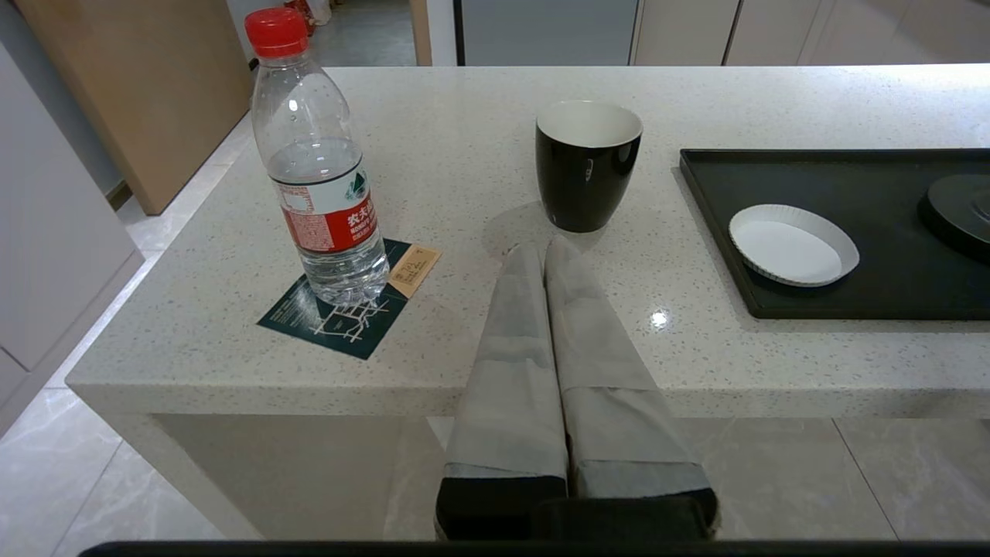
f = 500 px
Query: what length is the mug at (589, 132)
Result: 122 mm
